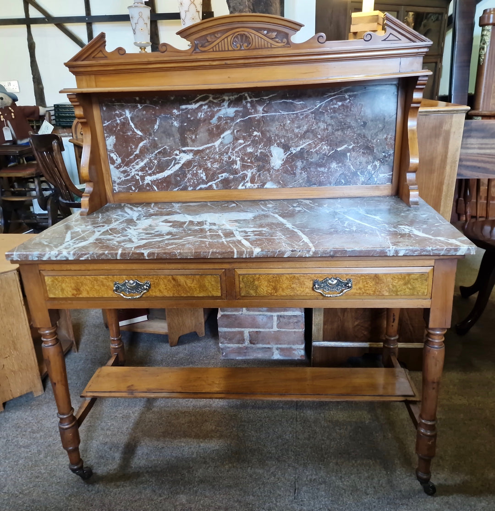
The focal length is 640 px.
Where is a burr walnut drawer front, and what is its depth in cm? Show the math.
Position in the image: (335, 283)
Edges: (235, 283), (430, 282)
Size in the image = √((430 - 235)² + (283 - 282)²) = 195 px
Actual size ≈ 43.6 cm
Distance from the camera = focal length · actual size / size in the image = 640 · 43.6 / 195 = 143.1 cm
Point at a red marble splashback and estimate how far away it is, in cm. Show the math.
Position in the image: (252, 138)
Edges: (107, 146), (395, 131)
Size in the image = √((395 - 107)² + (146 - 131)²) = 288 px
Actual size ≈ 78.6 cm
Distance from the camera = focal length · actual size / size in the image = 640 · 78.6 / 288 = 174.7 cm
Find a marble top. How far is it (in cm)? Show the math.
Position in the image: (249, 232)
Edges: (9, 254), (456, 229)
Size in the image = √((456 - 9)² + (254 - 229)²) = 448 px
Actual size ≈ 105.0 cm
Distance from the camera = focal length · actual size / size in the image = 640 · 105.0 / 448 = 150.0 cm
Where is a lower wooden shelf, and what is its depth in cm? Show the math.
Position in the image: (252, 384)
Edges: (89, 384), (413, 386)
Size in the image = √((413 - 89)² + (386 - 384)²) = 324 px
Actual size ≈ 87.6 cm
Distance from the camera = focal length · actual size / size in the image = 640 · 87.6 / 324 = 173.0 cm
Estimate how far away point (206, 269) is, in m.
1.449
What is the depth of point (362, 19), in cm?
192.4
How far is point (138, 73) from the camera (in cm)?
164.8
